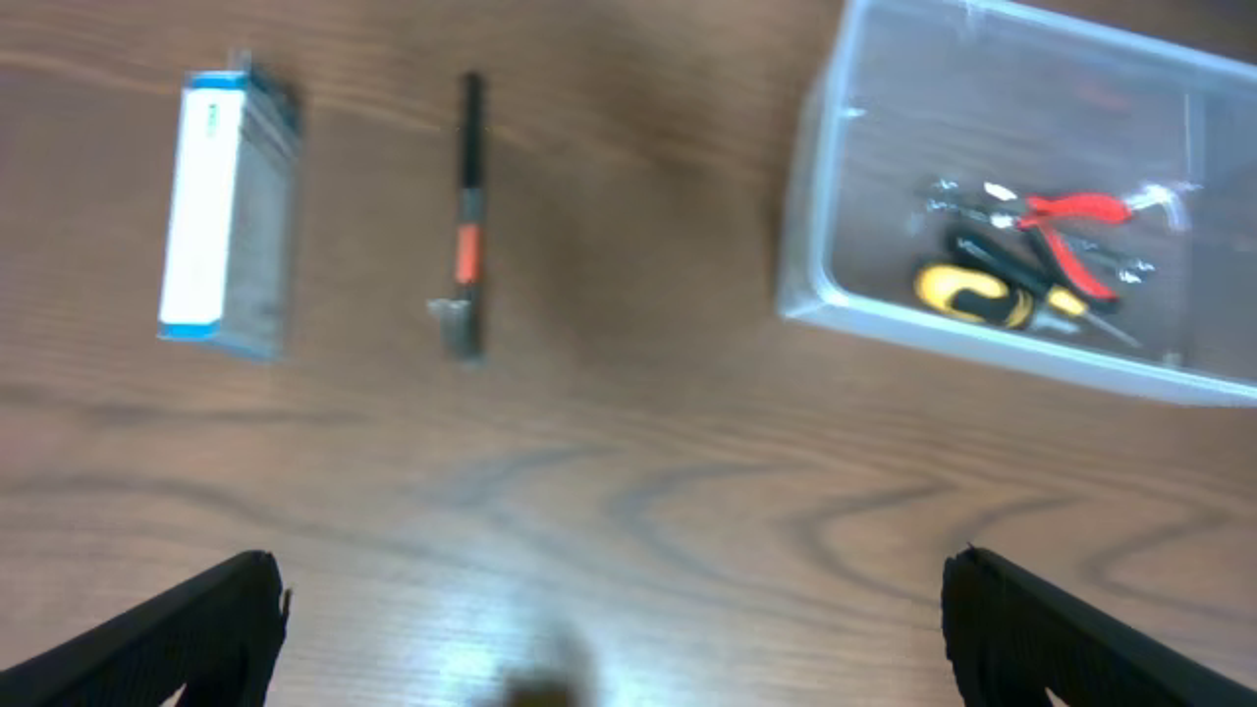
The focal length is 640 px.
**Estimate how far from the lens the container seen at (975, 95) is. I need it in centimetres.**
around 44.3 centimetres

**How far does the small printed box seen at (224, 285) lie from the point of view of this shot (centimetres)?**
around 30.6 centimetres

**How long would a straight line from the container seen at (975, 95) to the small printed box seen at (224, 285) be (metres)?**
around 0.482 metres

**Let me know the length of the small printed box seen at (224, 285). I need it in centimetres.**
around 14.3 centimetres

